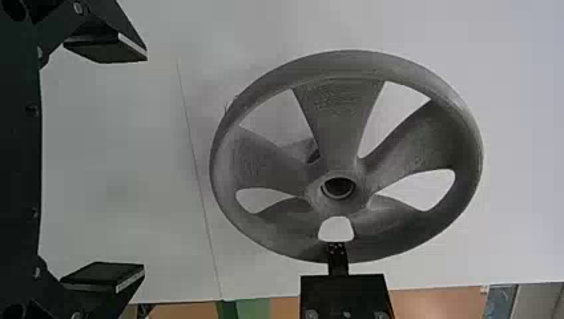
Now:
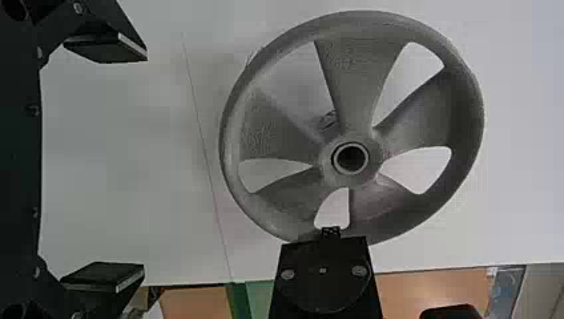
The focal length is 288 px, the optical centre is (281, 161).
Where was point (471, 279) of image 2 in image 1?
[464, 295]
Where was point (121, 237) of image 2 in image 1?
[112, 252]
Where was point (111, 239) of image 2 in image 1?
[101, 254]
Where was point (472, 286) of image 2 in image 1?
[466, 302]
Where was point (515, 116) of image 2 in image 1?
[499, 139]
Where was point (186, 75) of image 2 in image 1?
[181, 95]
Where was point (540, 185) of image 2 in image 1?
[525, 206]
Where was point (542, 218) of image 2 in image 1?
[527, 238]
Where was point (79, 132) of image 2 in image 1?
[73, 148]
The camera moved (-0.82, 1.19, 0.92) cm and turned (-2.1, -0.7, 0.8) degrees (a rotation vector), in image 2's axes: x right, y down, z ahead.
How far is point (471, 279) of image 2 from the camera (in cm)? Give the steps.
Match in image 1: (464, 295)
Lens distortion: small
Corrected for the turn = (464, 295) rotated by (2.1, 0.7, -0.8) degrees = (468, 281)
Disparity in x = 468 − 471 = -3 px, too small to triangulate
Depth ≈ 127.6 cm
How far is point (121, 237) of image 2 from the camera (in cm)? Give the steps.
Match in image 1: (112, 252)
Lens distortion: small
Corrected for the turn = (112, 252) rotated by (2.1, 0.7, -0.8) degrees = (120, 242)
Disparity in y = 242 − 237 = 5 px, too small to triangulate
Depth ≈ 50.0 cm
